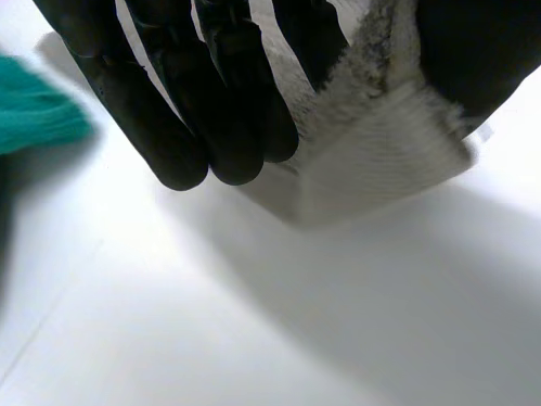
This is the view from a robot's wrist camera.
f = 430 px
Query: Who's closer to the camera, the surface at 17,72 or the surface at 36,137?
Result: the surface at 36,137
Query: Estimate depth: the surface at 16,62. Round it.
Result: 12 inches
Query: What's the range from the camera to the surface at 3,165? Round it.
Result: 11 inches
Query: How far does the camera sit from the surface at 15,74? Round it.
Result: 12 inches
